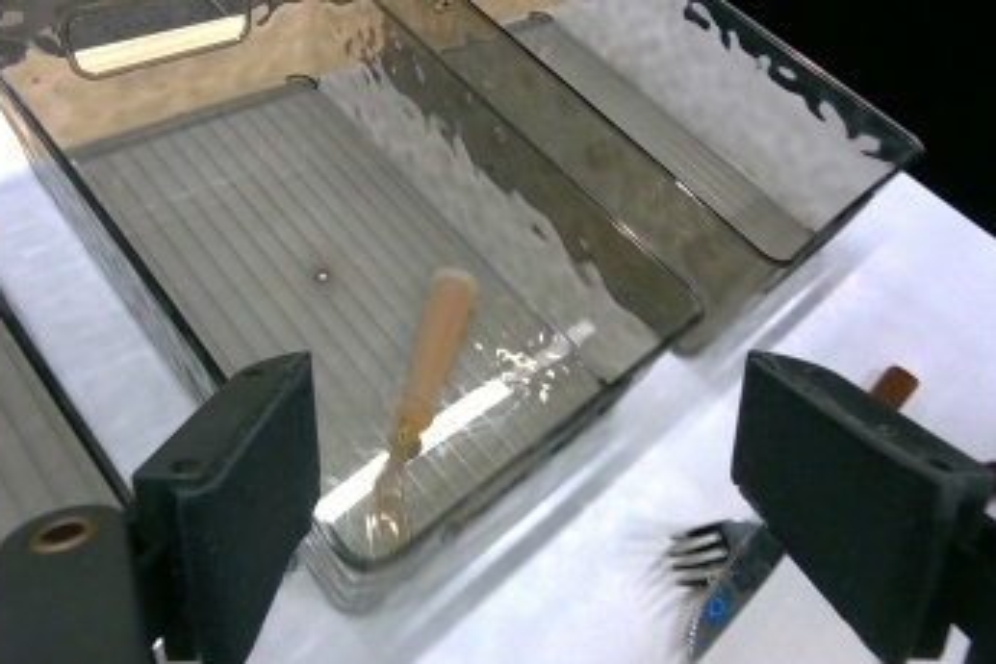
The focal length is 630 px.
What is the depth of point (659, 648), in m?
0.232
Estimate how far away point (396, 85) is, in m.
0.301
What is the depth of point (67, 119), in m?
0.287
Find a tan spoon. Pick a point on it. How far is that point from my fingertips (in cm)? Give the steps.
Where the fingertips would meet: pixel (532, 389), depth ≈ 11.4 cm
Tan spoon: pixel (451, 295), depth ≈ 28.1 cm
Forward = object depth − fingertip depth = 28.1 − 11.4 = 16.7 cm
Right of the fingertips ≈ -2.2 cm
Down from the fingertips ≈ -3.1 cm
Straight-line distance = √(forward² + right² + down²) = √(16.7² + (-2.2)² + (-3.1)²) = 17.1 cm
